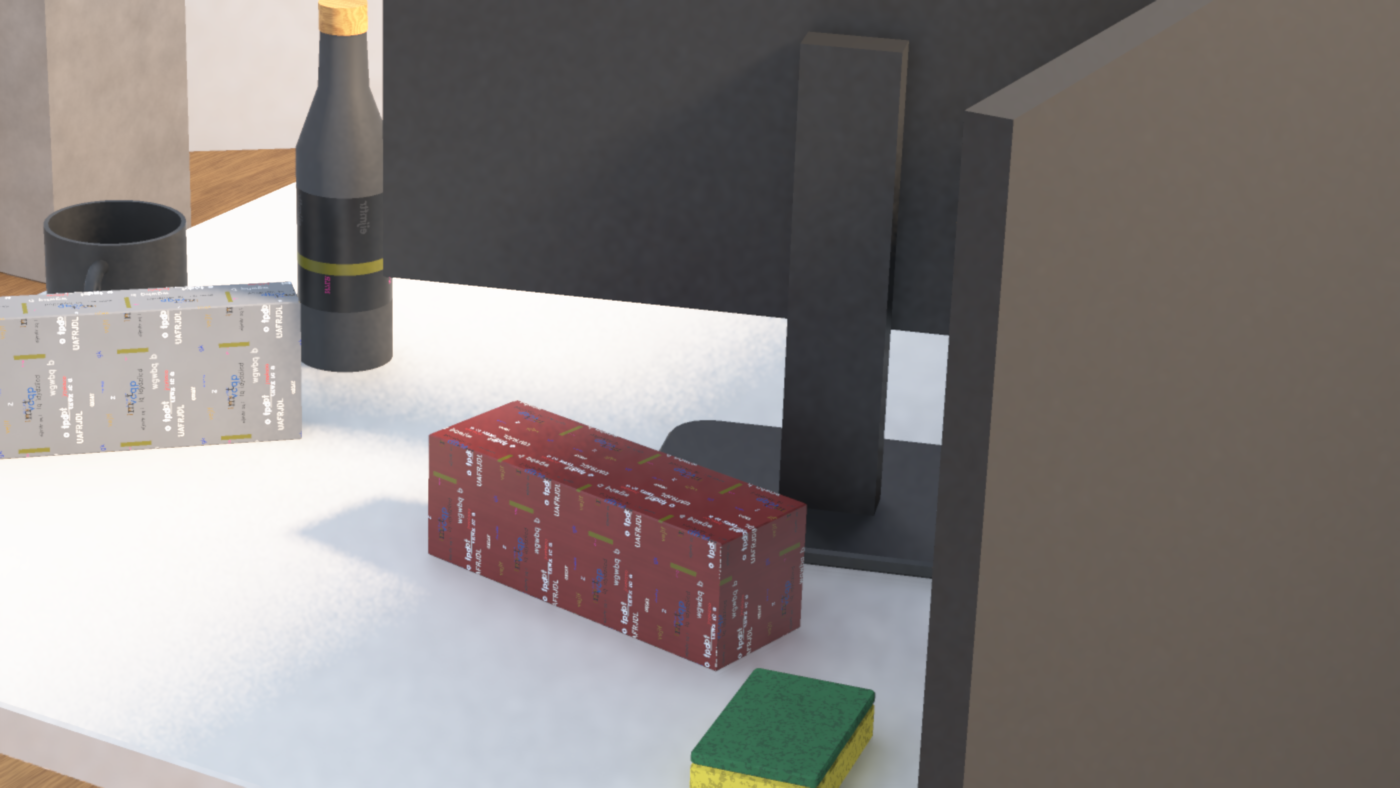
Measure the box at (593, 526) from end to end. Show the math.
Real size ~ 21.9 cm
Endpoints: (428, 467), (801, 602)
Apparent size = sqrt((801 - 428)**2 + (602 - 467)**2) = 397 px
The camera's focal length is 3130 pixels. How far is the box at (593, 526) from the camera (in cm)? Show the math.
Depth = focal length * real size / apparent size = 3130 * 21.9 / 397 = 172.7 cm
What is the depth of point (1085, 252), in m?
1.257
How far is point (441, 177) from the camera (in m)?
1.770
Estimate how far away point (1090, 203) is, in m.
1.251
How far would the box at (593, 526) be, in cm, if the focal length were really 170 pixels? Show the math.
Depth = focal length * real size / apparent size = 170 * 21.9 / 397 = 9.4 cm
